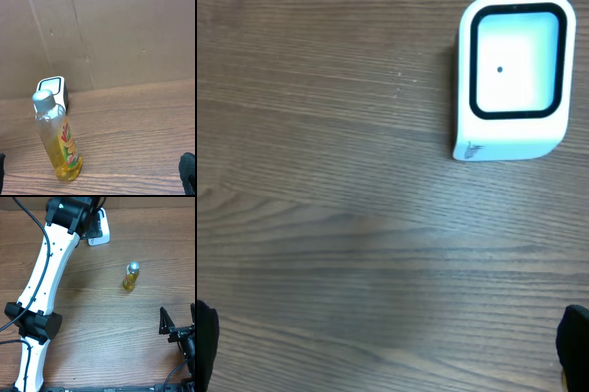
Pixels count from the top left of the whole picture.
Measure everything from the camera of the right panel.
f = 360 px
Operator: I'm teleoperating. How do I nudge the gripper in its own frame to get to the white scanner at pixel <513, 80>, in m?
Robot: Right by 0.101 meters, up by 0.033 meters, forward by 0.217 meters.
